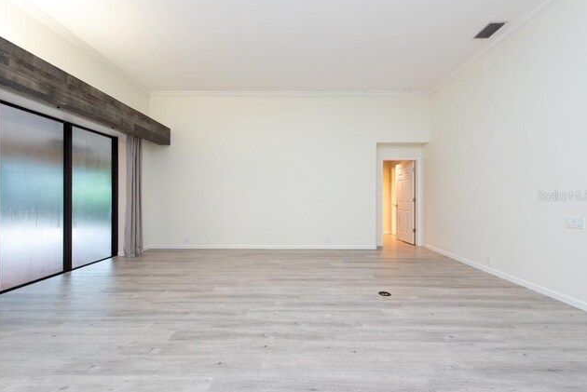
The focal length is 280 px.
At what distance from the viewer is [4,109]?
133 inches

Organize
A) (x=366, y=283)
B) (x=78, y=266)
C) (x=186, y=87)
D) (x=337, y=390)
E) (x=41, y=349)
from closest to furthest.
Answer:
1. (x=337, y=390)
2. (x=41, y=349)
3. (x=366, y=283)
4. (x=78, y=266)
5. (x=186, y=87)

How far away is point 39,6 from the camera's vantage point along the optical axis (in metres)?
3.34

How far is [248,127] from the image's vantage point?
245 inches

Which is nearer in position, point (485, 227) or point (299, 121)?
point (485, 227)

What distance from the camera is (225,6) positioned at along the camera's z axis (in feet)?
11.1

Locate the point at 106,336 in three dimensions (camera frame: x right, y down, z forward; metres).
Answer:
(-1.53, 1.16, 2.30)

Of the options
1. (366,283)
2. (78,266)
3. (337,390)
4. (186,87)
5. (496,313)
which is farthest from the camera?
(186,87)

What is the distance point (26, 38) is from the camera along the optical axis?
3.32 meters

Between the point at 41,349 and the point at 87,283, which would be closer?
the point at 41,349

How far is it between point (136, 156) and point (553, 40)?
657cm

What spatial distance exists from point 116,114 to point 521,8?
5713mm

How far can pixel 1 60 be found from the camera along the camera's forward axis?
8.42ft

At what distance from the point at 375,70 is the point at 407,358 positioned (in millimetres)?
4628

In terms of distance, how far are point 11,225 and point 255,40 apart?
3992mm

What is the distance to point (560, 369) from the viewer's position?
1.86 metres

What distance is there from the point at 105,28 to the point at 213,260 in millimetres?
3848

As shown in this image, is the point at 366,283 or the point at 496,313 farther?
the point at 366,283

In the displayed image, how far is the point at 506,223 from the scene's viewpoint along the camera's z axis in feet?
12.8

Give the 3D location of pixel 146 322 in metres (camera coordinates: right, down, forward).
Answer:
(-1.34, 1.16, 2.56)

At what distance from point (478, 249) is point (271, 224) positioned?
3.88 metres

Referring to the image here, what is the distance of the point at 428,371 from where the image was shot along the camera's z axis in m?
1.84

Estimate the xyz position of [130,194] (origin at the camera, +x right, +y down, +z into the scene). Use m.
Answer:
(-3.13, -0.04, 5.39)
